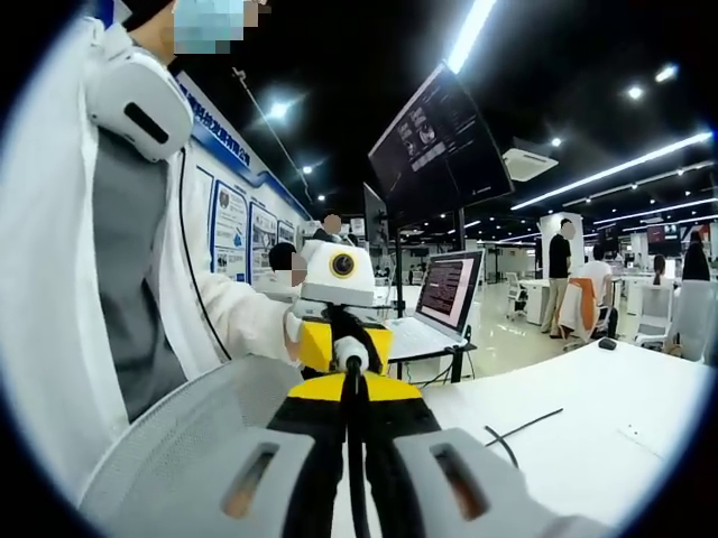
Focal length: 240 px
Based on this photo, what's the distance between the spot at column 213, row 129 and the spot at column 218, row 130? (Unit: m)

0.09 m

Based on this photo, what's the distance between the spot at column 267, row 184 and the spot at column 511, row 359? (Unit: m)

3.88 m

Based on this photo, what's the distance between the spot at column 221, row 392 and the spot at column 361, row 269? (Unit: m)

0.22 m

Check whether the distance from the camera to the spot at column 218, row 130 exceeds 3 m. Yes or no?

No

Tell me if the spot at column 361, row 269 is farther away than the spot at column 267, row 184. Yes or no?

No

